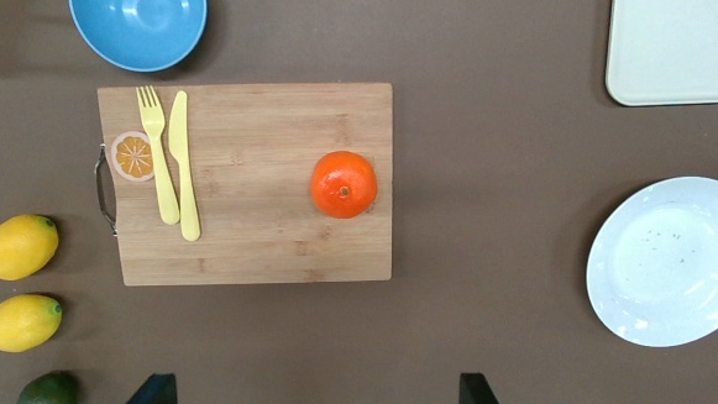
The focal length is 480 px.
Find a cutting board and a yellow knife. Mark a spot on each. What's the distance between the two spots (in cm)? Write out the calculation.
Cutting board: at (260, 136), depth ~ 54.5 cm
Yellow knife: at (177, 132), depth ~ 53.6 cm
Offset in the image plane ~ 9.2 cm
Depth offset = 54.5 - 53.6 = 0.9 cm
Total distance = sqrt(offset in the image plane**2 + depth offset**2) = sqrt(9.2**2 + 0.9**2) = 9.2 cm
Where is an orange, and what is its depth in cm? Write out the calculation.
Position in the image: (344, 178)
Edges: (344, 151), (344, 218)
Span in pixels = 218 - 151 = 67 px
Real span ~ 7.2 cm
Distance = focal length * real span / span in pixels = 480 * 7.2 / 67 = 51.6 cm
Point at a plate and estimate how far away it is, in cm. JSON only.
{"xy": [665, 252], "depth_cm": 61.0}
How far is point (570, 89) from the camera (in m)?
0.56
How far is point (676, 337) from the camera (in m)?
0.62
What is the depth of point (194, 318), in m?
0.61
